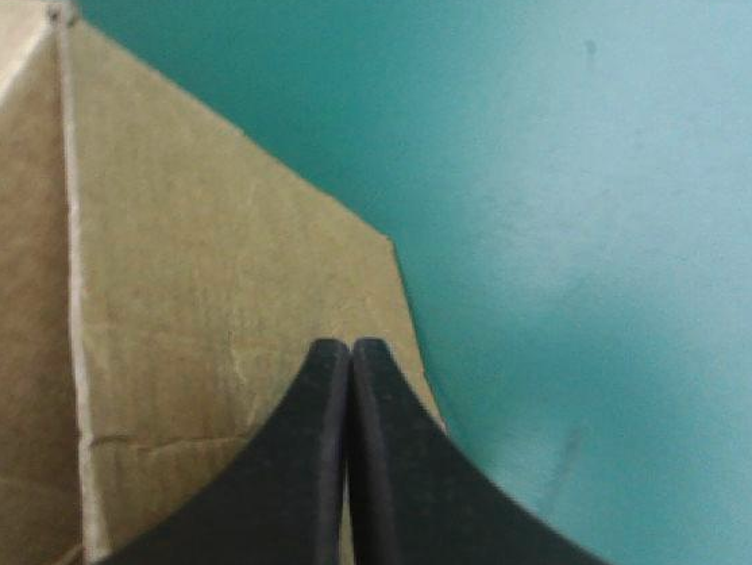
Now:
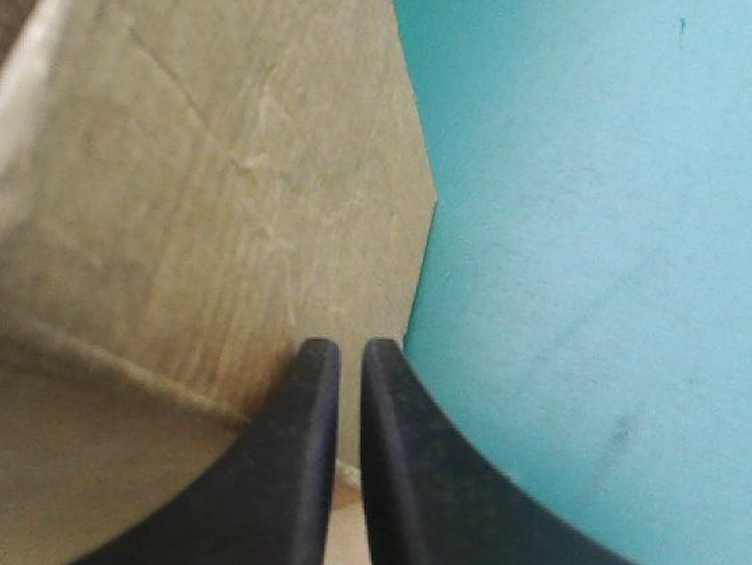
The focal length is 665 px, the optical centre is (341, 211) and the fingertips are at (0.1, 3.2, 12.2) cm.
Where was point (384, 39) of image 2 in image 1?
[290, 197]
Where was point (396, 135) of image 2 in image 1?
[336, 246]
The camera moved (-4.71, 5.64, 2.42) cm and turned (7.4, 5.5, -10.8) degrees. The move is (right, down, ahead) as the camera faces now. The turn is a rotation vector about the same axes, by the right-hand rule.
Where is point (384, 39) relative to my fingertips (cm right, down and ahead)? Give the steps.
Same point in image 1: (290, 197)
Lens distortion: small
Without the rotation = (290, 197) rotated by (-7.4, -5.5, 10.8) degrees = (220, 267)
Parallax in y = 267 - 39 = 228 px
Pixels from centre = 267 - 211 = 56 px
Depth = (focal length * move down - pixels from centre * move ahead) / parallax = (665 * 5.64 - 56 * 2.42) / 228 = (3750.6 - 135.52) / 228 = 3615.08 / 228 = 15.9 cm
Right of the camera = (x - centre x) * depth / focal length = (384 - 341) * 15.9 / 665 = 1.0 cm
Down from the camera = (y - centre y) * depth / focal length = (39 - 211) * 15.9 / 665 = -4.1 cm
Offset = (right, down, depth) - fingertips = (1.0, -4.1, 15.9) - (0.1, 3.2, 12.2) = (0.9, -7.3, 3.7) cm
Would the fingertips close on that exact spot? no
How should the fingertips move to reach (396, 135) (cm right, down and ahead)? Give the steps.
Same point in image 1: (336, 246)
Lens distortion: small
Without the rotation = (336, 246) rotated by (-7.4, -5.5, 10.8) degrees = (257, 326)
Parallax in y = 326 - 135 = 191 px
Pixels from centre = 326 - 211 = 115 px
Depth = (focal length * move down - pixels from centre * move ahead) / parallax = (665 * 5.64 - 115 * 2.42) / 191 = (3750.6 - 278.3) / 191 = 3472.3 / 191 = 18.2 cm
Right of the camera = (x - centre x) * depth / focal length = (396 - 341) * 18.2 / 665 = 1.5 cm
Down from the camera = (y - centre y) * depth / focal length = (135 - 211) * 18.2 / 665 = -2.1 cm
Offset = (right, down, depth) - fingertips = (1.5, -2.1, 18.2) - (0.1, 3.2, 12.2) = (1.4, -5.3, 6.0) cm
Would the fingertips close on that exact spot? no
